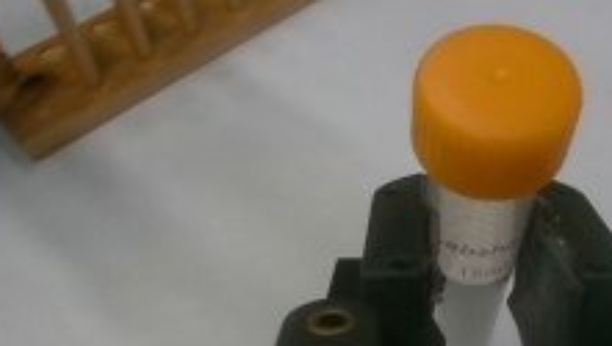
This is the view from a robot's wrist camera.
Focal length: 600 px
Prompt: How far does the camera sit from the spot at pixel x=181, y=328?
1: 250 mm 2: 882 mm 3: 469 mm
Response: 1

Prompt: How far does the camera sit from the spot at pixel x=106, y=333?
1: 253 mm 2: 133 mm
Response: 1

Prompt: How far does the camera sit from the spot at pixel x=256, y=189?
1: 293 mm 2: 472 mm
Response: 1

Prompt: How far does the camera sit from the spot at pixel x=45, y=186?
1: 1247 mm 2: 623 mm 3: 311 mm 4: 155 mm
Response: 3

Prompt: How far does the camera sit from the spot at pixel x=203, y=62?
1: 221 mm 2: 359 mm
Response: 2

Prompt: How far does the camera sit from the spot at pixel x=342, y=9?
1: 218 mm 2: 385 mm
Response: 2

Prompt: Between the spot at pixel x=106, y=333 and the spot at pixel x=181, y=328, what's the distance?
1: 54 mm 2: 29 mm
Response: 2

Prompt: Depth estimate for the spot at pixel x=162, y=92, please.
1: 85 mm 2: 172 mm 3: 349 mm 4: 42 mm
Response: 3

